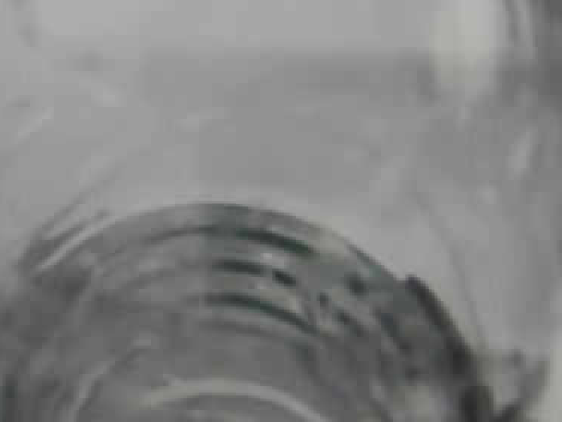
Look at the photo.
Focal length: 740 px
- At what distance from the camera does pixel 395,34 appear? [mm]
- about 417 millimeters
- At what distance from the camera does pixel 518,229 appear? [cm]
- about 29.0 centimeters
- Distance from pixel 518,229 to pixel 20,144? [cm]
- about 19.0 centimeters
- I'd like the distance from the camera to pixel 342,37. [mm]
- about 404 millimeters
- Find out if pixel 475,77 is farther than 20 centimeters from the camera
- yep
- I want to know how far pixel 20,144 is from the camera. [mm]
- about 275 millimeters
